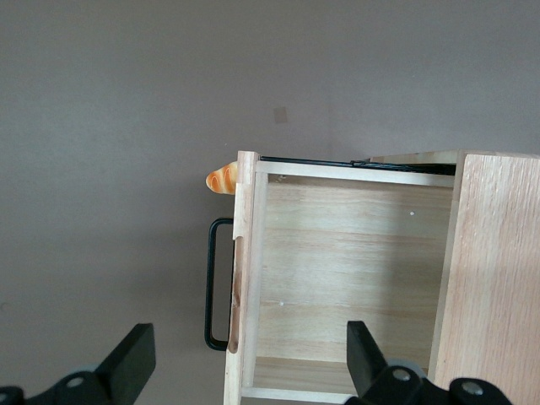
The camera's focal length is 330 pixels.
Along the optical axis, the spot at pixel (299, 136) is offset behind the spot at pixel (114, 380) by 52.3cm.
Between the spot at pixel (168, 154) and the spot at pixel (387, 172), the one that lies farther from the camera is the spot at pixel (168, 154).
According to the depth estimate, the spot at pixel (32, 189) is 64.7cm from the camera.
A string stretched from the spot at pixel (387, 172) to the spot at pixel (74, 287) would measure 65.0cm.
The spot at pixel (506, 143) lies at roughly 63.3cm from the camera.
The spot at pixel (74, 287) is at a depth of 67.0cm.
